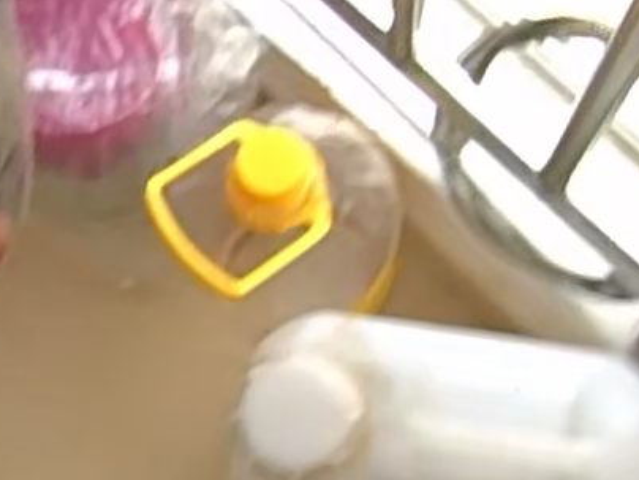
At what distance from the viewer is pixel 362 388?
0.680 m

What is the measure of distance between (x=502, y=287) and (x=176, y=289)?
276 mm

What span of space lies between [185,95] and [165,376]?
30.3 centimetres

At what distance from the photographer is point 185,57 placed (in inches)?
30.89

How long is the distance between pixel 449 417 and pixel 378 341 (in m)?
0.090

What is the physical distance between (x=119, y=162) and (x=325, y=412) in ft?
0.870

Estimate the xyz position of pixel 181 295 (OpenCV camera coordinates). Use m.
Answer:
(-0.113, 0.046, 0.989)

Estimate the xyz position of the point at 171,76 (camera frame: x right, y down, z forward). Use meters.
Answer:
(-0.095, -0.106, 0.776)

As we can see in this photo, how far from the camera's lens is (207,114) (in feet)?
2.716

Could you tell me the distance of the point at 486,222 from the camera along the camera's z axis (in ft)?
2.669

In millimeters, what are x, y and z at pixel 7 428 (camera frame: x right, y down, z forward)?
(-266, 161, 1034)

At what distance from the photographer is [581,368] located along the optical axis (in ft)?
2.389

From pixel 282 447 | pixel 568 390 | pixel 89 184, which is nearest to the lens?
pixel 282 447

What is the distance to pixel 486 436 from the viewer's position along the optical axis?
2.185ft

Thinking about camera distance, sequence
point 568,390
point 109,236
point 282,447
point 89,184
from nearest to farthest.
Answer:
point 282,447, point 568,390, point 89,184, point 109,236

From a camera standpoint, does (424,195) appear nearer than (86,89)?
No

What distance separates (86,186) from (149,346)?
8.64 inches

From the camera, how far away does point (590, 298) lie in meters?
0.787

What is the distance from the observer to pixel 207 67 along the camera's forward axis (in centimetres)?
78.6

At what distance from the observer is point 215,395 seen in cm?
100.8

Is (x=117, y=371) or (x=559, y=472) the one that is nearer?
(x=559, y=472)

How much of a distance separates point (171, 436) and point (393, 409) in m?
0.396

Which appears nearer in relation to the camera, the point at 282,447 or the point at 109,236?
the point at 282,447
